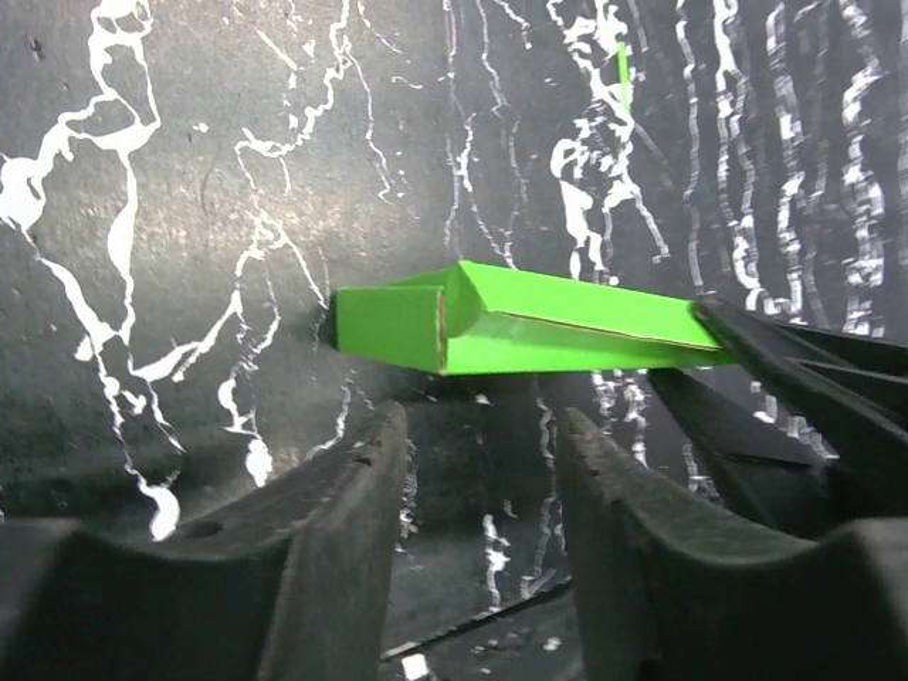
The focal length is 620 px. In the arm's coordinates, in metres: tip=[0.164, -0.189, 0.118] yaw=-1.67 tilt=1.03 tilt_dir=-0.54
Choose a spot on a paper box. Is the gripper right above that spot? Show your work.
Paper box: at (471, 318)
Going straight down, the gripper lands at: (324, 396)
Gap right in the image ≈ 0.009 m
Gap up in the image ≈ 0.025 m
Image right, in the arm's axes = (cos(yaw), sin(yaw)) = (cos(-1.67), sin(-1.67)) = (-0.099, -0.995)
Image up, in the arm's axes = (-sin(yaw), cos(yaw)) = (0.995, -0.099)
Move = gap right · image right + gap up · image up = 0.009 · (-0.099, -0.995) + 0.025 · (0.995, -0.099) = (0.024, -0.011) m
New position = tip + move = (0.164, -0.189) + (0.024, -0.011) = (0.188, -0.200) m
Distance to move = √(0.024² + (-0.011)²) = 0.026 m
Lined up (within 0.02 m)? 0.026 ≥ 0.02, so no
